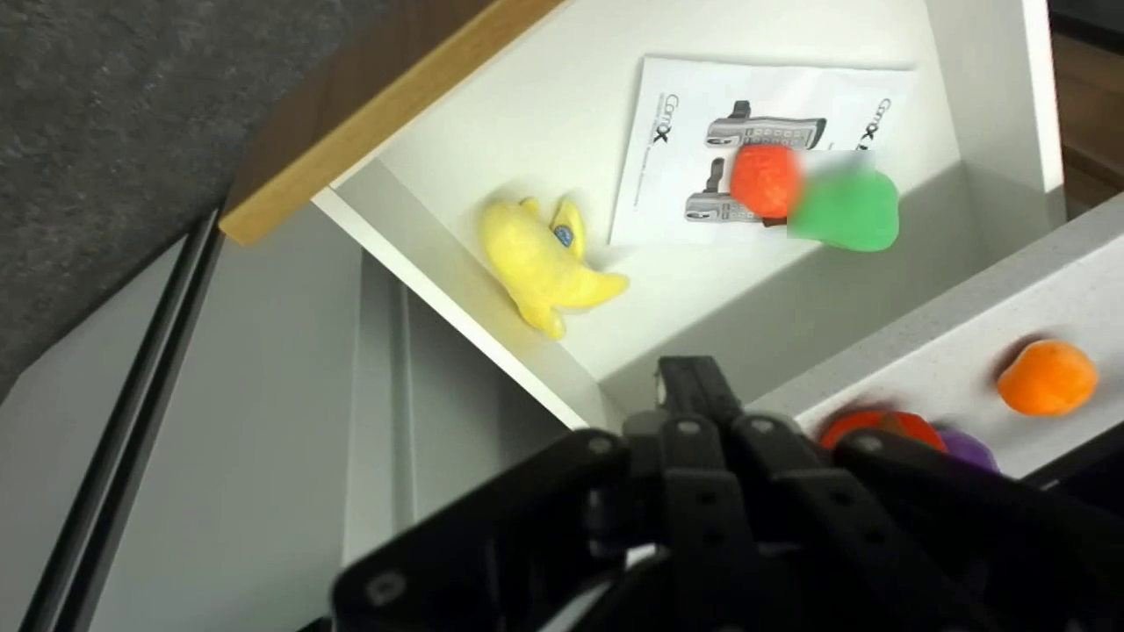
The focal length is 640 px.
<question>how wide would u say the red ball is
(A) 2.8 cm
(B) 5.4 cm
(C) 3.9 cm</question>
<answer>(B) 5.4 cm</answer>
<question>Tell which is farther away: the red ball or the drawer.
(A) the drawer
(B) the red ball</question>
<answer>(A) the drawer</answer>
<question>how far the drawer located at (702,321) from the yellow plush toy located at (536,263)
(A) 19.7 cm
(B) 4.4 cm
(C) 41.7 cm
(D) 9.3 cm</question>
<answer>(A) 19.7 cm</answer>
